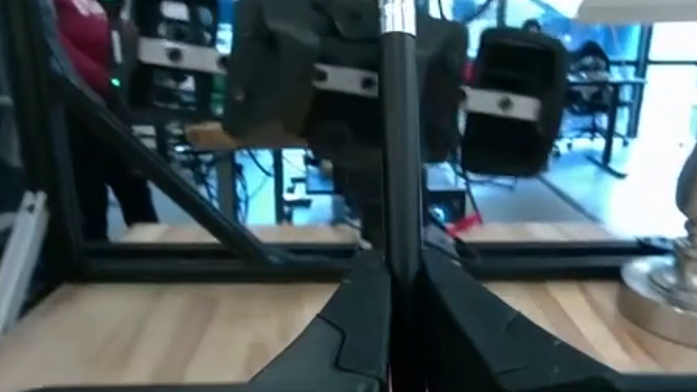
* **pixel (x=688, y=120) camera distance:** 4352 mm
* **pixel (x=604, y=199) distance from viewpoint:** 3409 mm
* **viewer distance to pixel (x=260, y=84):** 189 mm
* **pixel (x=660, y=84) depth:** 4352 mm
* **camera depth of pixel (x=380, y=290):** 84 mm
